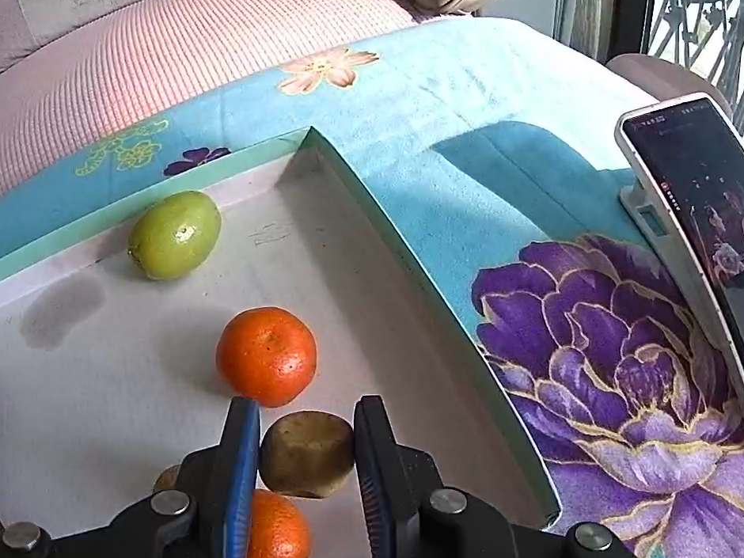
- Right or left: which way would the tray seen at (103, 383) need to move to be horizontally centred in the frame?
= right
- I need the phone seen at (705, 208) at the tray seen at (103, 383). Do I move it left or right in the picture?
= left
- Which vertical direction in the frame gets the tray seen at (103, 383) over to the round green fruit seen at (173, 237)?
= up
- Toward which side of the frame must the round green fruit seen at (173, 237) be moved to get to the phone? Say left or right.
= right
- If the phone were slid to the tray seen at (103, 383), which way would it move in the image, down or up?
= down
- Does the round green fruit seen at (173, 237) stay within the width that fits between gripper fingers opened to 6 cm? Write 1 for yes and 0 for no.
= 1
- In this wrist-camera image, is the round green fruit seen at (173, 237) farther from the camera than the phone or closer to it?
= farther
